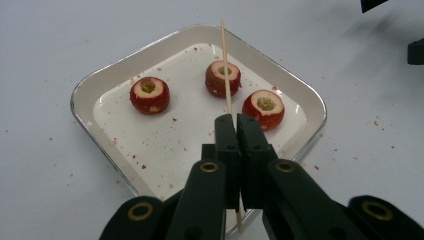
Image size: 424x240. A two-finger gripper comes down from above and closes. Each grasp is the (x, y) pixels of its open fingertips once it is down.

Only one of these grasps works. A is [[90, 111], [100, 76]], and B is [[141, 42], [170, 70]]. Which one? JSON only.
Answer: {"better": "B", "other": "finger_hits_object"}

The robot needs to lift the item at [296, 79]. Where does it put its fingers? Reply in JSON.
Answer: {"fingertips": [[138, 43], [169, 73]]}

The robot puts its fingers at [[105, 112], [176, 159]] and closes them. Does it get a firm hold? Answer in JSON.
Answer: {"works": false, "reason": "misses"}

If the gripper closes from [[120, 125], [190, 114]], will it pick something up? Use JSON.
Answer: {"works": false, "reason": "slips"}

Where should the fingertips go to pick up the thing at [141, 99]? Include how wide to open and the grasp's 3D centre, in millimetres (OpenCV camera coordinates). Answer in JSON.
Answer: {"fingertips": [[117, 108], [183, 94]], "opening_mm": 51, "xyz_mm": [-47, -15, 170]}

